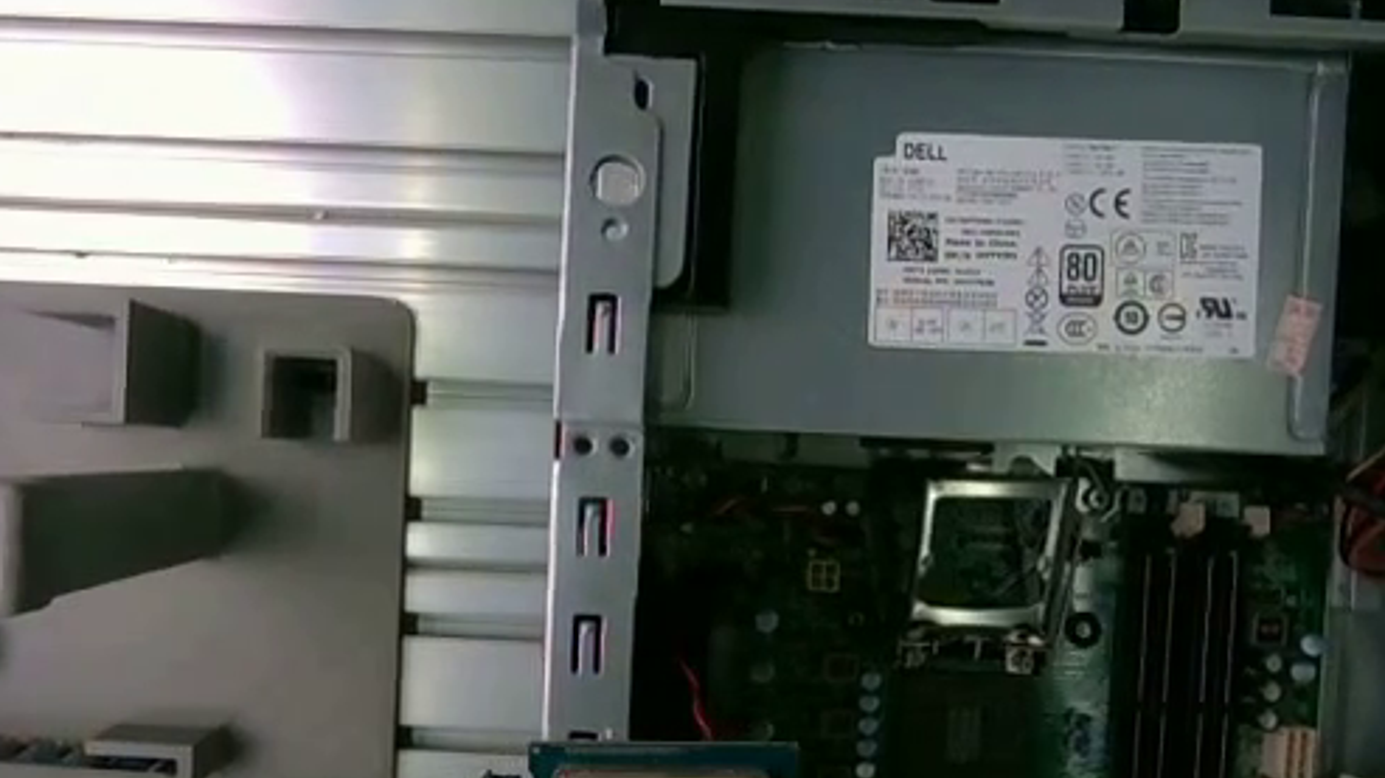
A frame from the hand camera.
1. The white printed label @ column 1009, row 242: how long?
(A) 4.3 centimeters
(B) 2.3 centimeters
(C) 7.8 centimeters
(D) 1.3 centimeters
C
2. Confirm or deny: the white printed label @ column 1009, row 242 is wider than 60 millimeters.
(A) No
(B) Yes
A
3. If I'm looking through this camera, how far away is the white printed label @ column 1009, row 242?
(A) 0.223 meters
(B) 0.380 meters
A
